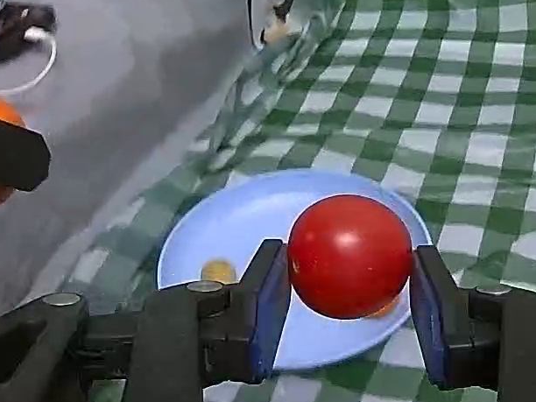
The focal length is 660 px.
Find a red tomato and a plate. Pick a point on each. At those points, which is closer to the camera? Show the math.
Red tomato: at (350, 255), depth ≈ 12.5 cm
Plate: at (235, 220), depth ≈ 51.0 cm
Compare the depths: 12.5 < 51.0
Closer: red tomato
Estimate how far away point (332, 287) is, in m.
0.125
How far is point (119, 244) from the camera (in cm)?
46.0
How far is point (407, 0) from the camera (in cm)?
79.4
